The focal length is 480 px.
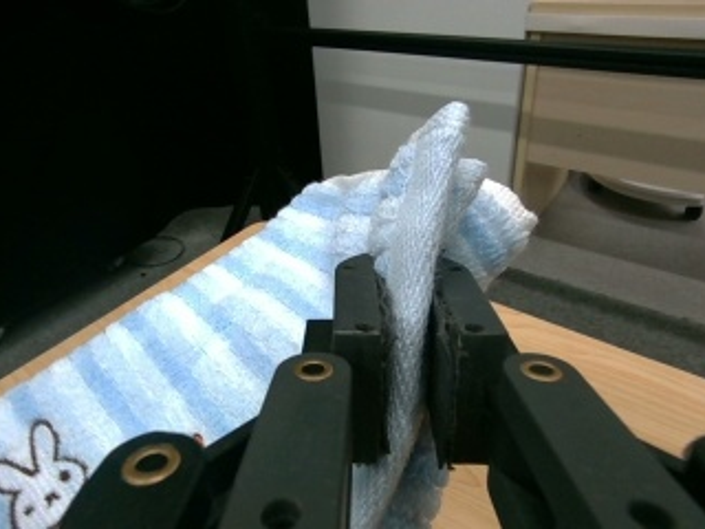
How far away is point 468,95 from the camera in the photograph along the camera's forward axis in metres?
1.332

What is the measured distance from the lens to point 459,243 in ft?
0.414

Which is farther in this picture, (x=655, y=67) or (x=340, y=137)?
(x=340, y=137)

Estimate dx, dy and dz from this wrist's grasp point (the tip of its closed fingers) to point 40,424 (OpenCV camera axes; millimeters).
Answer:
(-99, 39, 24)

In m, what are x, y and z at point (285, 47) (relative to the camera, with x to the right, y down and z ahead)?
(-0.180, -0.583, 1.284)

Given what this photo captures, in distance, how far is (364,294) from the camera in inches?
3.59

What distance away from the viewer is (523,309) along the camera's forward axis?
4.363 ft

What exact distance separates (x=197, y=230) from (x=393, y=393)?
1.844 m

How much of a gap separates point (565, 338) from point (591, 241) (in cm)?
126.6

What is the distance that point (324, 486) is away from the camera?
50mm

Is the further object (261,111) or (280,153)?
(280,153)

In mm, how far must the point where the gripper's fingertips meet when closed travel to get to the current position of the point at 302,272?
63

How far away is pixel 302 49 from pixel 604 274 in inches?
42.49

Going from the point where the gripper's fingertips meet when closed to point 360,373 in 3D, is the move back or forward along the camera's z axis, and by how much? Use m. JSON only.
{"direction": "back", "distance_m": 0.033}

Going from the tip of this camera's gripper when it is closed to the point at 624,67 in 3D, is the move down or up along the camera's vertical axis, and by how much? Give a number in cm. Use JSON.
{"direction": "up", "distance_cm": 34.9}

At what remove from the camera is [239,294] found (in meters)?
0.171

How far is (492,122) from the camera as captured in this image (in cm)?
133.8

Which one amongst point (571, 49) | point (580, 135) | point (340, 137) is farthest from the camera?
point (340, 137)

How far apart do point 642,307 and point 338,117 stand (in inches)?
42.79

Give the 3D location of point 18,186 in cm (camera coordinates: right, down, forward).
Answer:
(-85.5, -20.0, 122.4)

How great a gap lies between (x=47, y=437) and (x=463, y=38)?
1.035 meters

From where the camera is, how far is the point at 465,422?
7.6 cm

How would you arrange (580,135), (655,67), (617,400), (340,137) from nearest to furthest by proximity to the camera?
(617,400) → (655,67) → (580,135) → (340,137)

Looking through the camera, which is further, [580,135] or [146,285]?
[146,285]

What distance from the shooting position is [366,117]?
5.096 feet

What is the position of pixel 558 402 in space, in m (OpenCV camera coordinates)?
(0.026, 0.018, 0.061)
